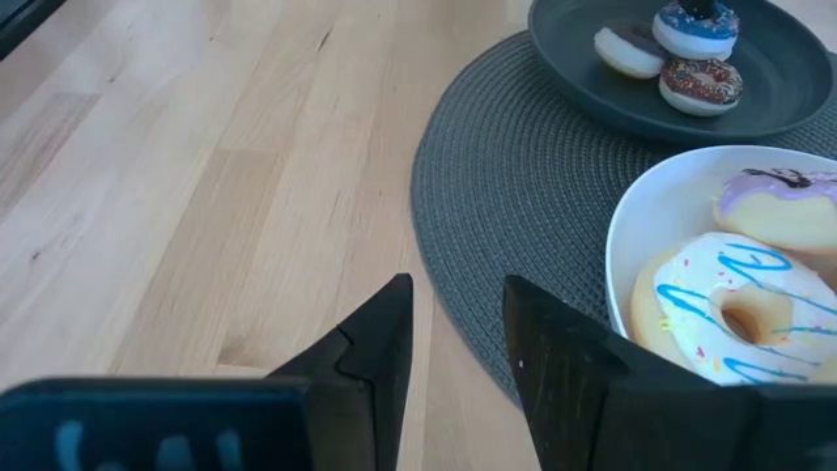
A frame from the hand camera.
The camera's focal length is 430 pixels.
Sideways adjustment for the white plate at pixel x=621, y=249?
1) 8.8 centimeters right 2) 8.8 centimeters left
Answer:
1
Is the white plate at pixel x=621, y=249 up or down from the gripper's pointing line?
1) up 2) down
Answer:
2
